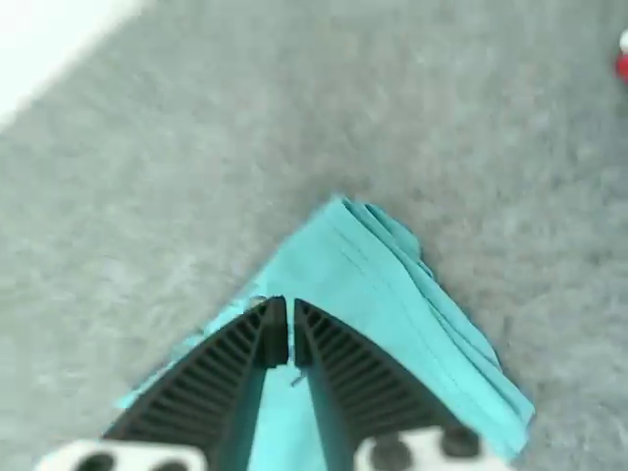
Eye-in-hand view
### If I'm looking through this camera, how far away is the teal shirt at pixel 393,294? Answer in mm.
~237 mm

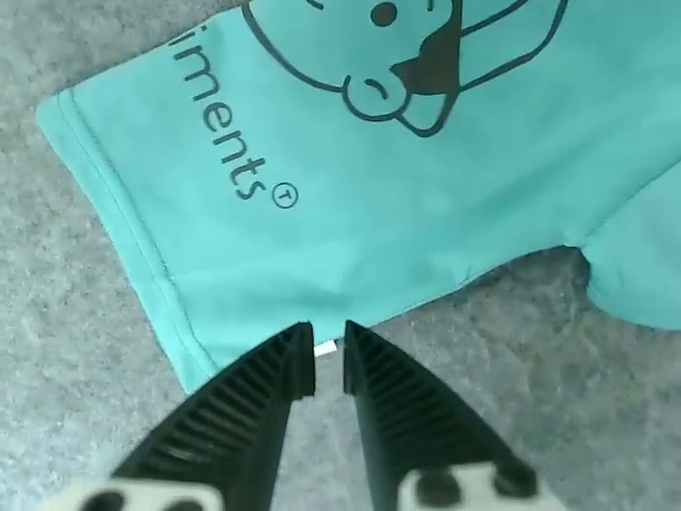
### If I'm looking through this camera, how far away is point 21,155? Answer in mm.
~220 mm

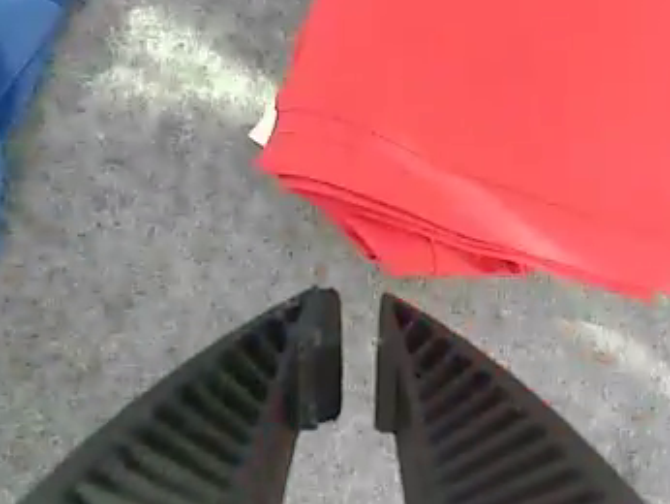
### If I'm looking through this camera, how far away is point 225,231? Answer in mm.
~291 mm

